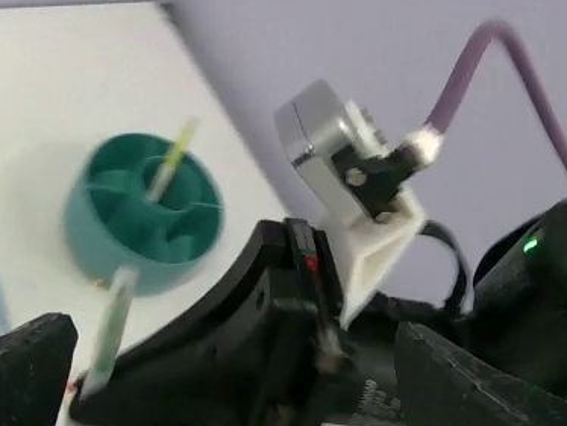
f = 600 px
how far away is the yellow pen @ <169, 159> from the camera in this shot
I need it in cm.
~57.4 centimeters
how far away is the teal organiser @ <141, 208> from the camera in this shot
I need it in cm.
~55.2 centimeters
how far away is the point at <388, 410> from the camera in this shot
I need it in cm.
~23.5 centimeters
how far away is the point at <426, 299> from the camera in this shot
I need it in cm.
~76.8 centimeters
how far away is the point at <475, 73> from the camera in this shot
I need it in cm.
~66.2 centimeters
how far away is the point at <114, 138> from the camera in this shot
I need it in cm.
~58.9 centimeters
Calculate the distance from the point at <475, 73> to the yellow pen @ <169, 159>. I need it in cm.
~34.1 centimeters
